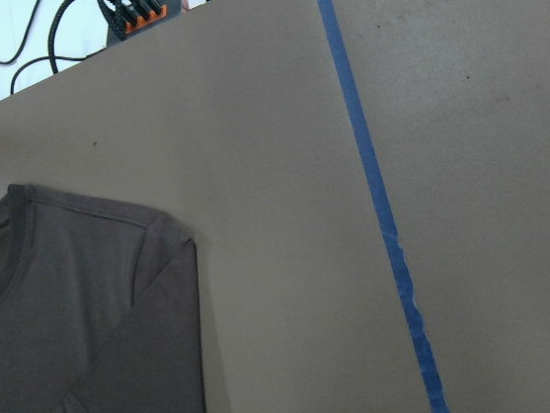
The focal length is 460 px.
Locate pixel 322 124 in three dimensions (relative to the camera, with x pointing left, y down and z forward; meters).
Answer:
(-0.034, -0.058, 0.327)

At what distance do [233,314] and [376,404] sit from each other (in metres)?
0.115

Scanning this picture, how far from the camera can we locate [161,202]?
14.35 inches

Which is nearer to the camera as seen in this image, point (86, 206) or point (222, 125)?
point (222, 125)

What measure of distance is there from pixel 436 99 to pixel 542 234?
0.108 m

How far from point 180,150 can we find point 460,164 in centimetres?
20.9

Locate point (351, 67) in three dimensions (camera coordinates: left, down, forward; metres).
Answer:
(-0.054, -0.099, 0.325)

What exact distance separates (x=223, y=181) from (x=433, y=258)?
0.161 meters

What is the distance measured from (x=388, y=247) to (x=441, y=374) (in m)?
0.085

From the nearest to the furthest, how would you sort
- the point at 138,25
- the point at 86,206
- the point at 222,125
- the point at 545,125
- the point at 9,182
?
1. the point at 545,125
2. the point at 222,125
3. the point at 86,206
4. the point at 9,182
5. the point at 138,25

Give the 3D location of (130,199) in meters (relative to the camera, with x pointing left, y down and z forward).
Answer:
(0.117, -0.006, 0.375)

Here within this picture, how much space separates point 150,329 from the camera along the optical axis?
0.344 meters

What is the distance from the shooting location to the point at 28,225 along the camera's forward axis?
0.402 meters

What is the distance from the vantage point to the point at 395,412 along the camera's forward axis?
0.924 feet

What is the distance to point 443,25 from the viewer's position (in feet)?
1.008

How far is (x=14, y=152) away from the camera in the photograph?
0.424 metres

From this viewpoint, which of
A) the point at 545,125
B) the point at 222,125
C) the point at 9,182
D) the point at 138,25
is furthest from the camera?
the point at 138,25

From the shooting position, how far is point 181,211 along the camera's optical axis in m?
0.357

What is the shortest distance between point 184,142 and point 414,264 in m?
0.198

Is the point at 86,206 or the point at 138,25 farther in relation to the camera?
the point at 138,25

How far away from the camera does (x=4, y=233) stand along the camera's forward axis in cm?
41.3

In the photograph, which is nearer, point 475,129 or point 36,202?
point 475,129

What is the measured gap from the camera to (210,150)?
0.355 metres
